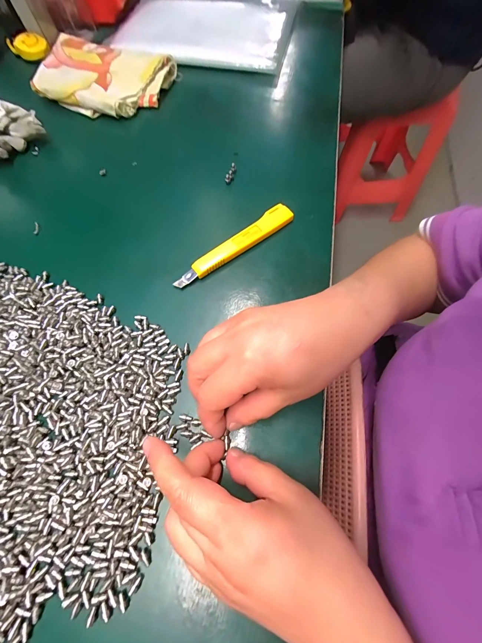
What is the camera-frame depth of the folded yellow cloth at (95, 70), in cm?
37.6
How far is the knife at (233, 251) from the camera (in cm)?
27.6
